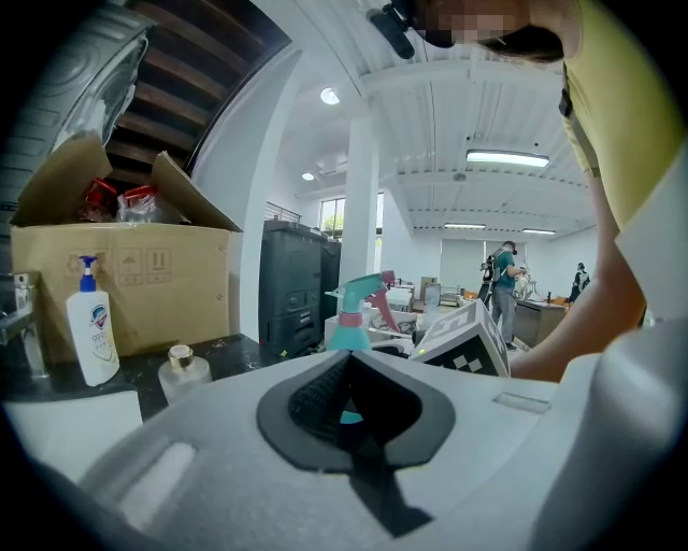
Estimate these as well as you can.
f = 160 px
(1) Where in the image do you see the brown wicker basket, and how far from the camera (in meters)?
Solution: I don't see the brown wicker basket anywhere in the frame.
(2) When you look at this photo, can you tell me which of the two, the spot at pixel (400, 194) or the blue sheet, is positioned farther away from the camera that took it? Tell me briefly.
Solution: I can't find the blue sheet in this picture.
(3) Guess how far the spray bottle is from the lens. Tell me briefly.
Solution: Somewhere near 0.20 metres.
